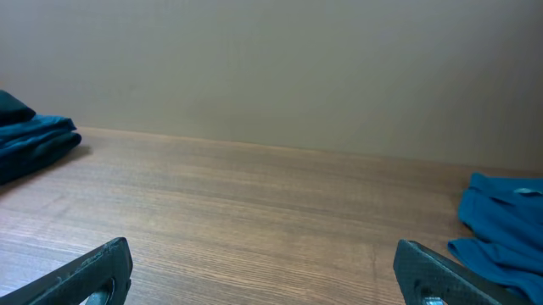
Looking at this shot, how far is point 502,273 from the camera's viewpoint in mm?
306

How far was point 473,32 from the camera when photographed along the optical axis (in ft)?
1.576

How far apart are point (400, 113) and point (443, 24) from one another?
0.567ft

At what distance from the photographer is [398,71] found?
53.1 cm

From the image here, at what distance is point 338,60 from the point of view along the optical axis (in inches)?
21.36

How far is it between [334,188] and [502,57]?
385 millimetres

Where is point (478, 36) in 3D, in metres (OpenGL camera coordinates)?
(0.371, 0.205, -0.481)

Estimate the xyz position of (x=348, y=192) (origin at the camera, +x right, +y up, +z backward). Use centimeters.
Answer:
(13.6, -7.1, -47.0)

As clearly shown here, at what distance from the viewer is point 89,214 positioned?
0.401 metres

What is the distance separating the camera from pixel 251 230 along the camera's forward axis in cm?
38.0

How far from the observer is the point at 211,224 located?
0.388 m

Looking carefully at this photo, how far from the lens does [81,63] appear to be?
650 millimetres

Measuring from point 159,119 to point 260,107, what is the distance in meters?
0.259

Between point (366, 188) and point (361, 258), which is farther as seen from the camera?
point (366, 188)

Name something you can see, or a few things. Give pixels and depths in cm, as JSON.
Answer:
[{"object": "blue shirt", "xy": [505, 221], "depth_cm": 37.1}, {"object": "plain wall", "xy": [271, 69], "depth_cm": 57.4}]

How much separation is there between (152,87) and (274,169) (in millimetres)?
354

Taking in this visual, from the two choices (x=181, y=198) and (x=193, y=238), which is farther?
(x=181, y=198)

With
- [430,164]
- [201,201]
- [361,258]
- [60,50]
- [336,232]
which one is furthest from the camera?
[60,50]
